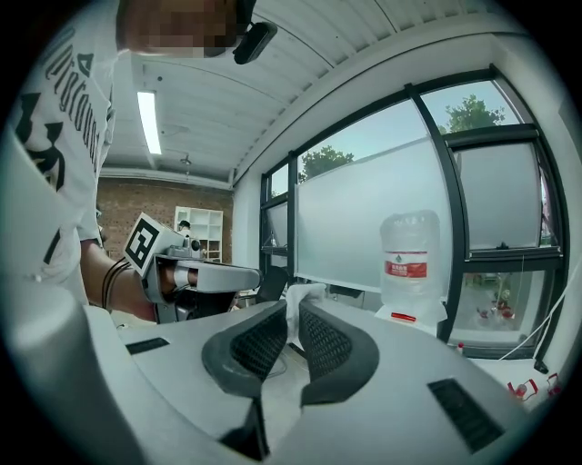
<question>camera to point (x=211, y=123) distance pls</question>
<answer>Approx. 1.51 m.</answer>
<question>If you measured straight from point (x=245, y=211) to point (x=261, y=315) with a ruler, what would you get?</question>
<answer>Approx. 2.69 m.</answer>
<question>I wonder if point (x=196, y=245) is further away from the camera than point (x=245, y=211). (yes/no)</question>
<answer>No.</answer>
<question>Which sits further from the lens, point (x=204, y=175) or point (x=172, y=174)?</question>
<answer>Point (x=204, y=175).</answer>
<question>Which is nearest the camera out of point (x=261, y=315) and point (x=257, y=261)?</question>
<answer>Point (x=261, y=315).</answer>
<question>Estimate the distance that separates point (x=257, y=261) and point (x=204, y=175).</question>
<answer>Approx. 2.37 m.</answer>
